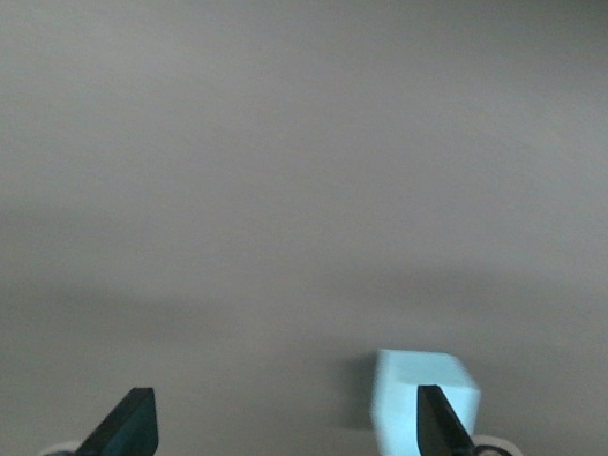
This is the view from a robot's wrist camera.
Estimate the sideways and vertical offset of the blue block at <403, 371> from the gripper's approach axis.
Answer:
Right by 7.6cm, down by 4.8cm.
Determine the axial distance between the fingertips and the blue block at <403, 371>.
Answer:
~17.3cm.
